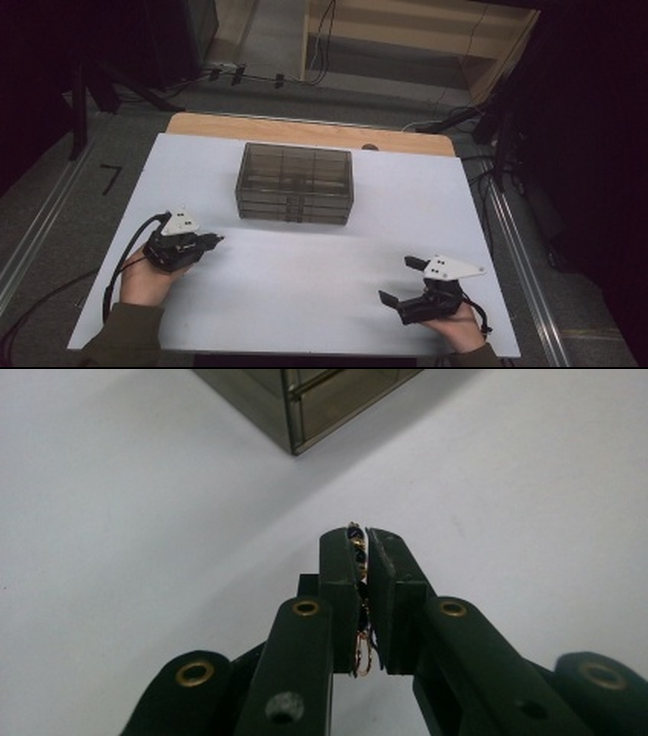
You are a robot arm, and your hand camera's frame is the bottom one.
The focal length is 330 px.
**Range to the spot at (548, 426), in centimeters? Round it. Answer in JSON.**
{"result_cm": 19}

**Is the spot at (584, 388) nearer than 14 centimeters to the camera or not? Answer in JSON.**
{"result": false}

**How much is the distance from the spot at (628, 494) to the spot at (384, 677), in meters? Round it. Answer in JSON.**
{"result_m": 0.15}

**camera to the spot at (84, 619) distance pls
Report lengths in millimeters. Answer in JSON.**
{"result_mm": 138}

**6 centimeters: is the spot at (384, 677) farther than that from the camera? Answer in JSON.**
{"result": true}

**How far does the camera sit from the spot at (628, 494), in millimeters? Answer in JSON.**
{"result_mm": 164}

